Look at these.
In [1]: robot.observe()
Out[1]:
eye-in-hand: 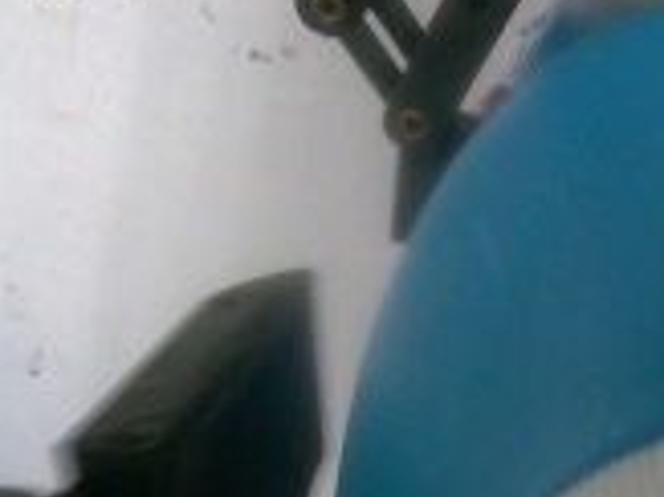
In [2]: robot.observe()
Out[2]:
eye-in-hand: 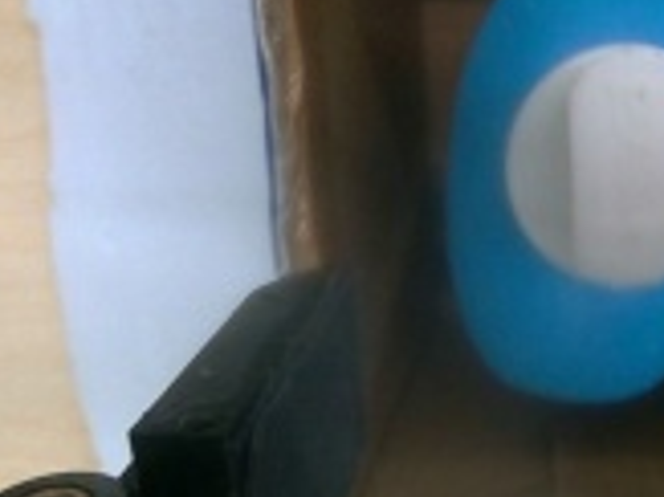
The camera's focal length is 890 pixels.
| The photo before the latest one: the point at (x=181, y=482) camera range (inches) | 3 |
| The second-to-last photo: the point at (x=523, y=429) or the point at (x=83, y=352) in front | point at (x=523, y=429) |
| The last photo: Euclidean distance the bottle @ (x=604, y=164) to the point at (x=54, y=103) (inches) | 11 |
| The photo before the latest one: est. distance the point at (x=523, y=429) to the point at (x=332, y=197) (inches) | 10 |
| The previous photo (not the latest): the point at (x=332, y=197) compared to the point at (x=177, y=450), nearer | point at (x=177, y=450) |
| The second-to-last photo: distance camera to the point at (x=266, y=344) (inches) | 4 |
